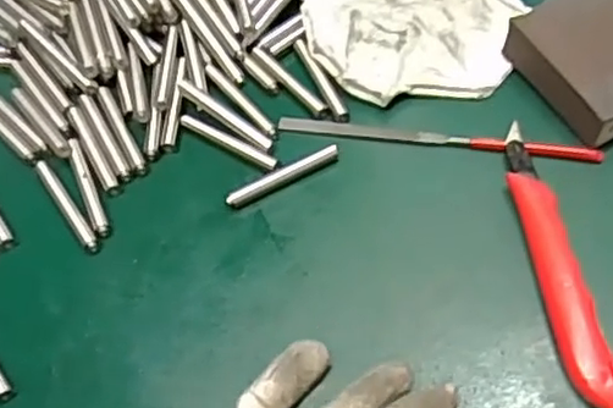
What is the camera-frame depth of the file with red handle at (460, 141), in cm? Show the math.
Opposite edges: (278, 123), (604, 155)
True size across the view ≈ 16.2 cm
Apparent size = √((604 - 278)² + (155 - 123)²) = 328 px
Focal length ≈ 770 px
Distance = focal length · true size / apparent size = 770 · 16.2 / 328 = 38.0 cm
